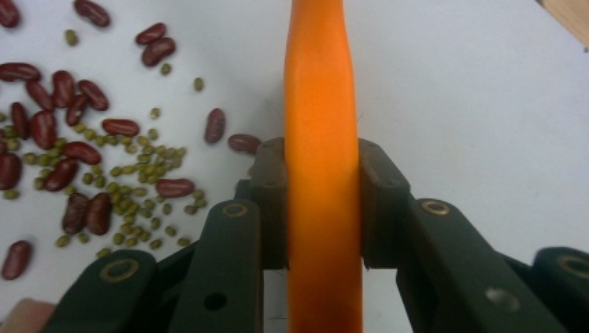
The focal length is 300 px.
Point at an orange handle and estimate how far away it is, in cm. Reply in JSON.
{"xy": [320, 129], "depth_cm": 7.9}
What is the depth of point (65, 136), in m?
0.13
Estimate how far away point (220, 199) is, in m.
0.14
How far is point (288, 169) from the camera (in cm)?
8.4
